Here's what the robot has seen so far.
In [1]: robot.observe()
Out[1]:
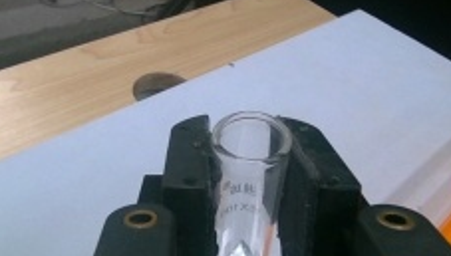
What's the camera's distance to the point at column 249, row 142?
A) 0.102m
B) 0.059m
A
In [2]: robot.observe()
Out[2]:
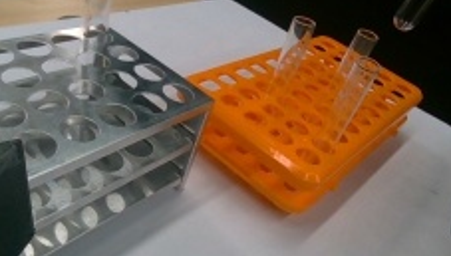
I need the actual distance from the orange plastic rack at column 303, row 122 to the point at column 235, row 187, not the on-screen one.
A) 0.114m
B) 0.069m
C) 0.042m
B
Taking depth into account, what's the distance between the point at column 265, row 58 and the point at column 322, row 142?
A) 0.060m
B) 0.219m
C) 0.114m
C
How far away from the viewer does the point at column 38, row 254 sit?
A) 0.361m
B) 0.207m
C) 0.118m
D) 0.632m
B
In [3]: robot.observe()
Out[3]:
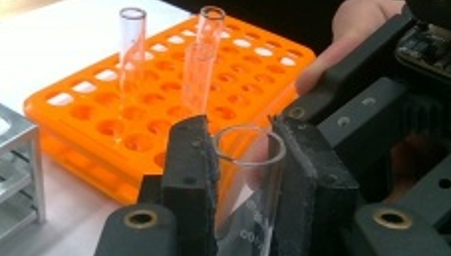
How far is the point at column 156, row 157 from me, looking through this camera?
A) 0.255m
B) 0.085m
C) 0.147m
A
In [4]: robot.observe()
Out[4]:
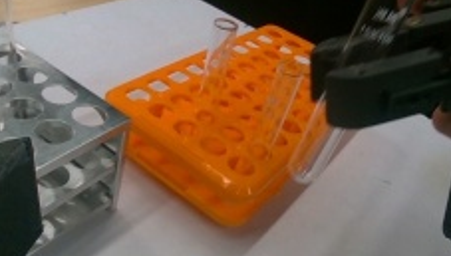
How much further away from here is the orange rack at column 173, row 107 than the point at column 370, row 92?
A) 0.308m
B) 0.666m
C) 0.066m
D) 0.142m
D
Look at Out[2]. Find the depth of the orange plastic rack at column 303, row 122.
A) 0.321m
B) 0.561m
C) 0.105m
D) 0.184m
A
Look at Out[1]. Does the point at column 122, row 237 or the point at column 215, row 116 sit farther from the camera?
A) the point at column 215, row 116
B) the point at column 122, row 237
A
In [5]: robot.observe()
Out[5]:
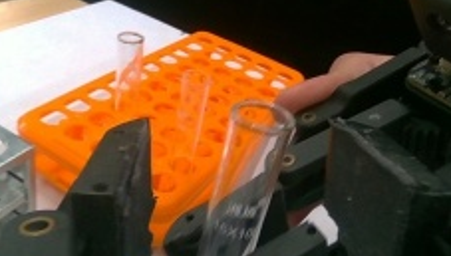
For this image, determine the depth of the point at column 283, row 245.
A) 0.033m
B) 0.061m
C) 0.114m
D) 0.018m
C
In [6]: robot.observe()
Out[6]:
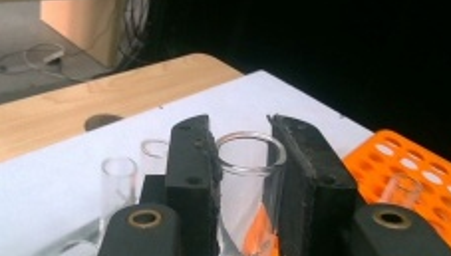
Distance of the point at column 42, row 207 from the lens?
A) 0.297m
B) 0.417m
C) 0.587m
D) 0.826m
A
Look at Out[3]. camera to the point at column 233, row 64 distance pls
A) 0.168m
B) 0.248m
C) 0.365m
C
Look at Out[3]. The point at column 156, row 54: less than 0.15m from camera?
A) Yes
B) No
B
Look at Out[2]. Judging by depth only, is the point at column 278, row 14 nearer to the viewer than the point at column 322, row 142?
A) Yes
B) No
B
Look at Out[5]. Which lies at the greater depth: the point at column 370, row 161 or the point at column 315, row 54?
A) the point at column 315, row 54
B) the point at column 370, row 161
A
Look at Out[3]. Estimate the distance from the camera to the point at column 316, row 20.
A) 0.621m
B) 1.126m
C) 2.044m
B
